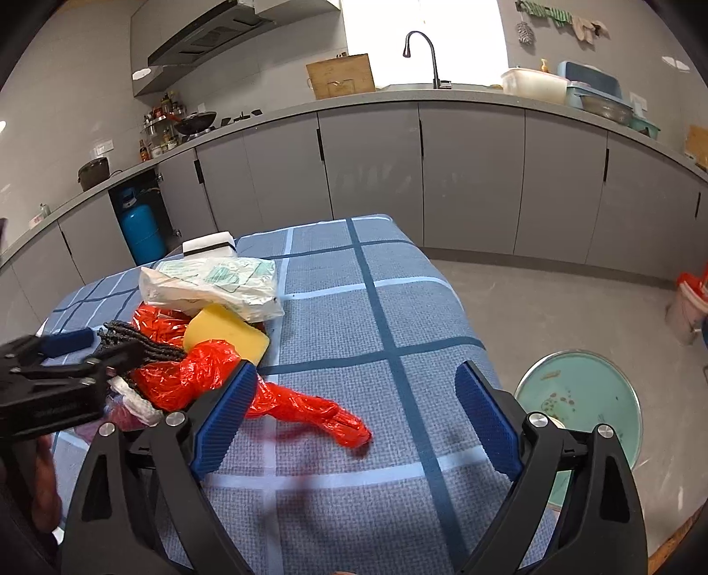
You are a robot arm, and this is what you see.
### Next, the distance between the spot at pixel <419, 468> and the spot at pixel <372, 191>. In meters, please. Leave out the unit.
1.131

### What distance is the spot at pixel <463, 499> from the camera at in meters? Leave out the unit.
0.118

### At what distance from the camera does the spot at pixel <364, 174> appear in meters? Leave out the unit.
1.099

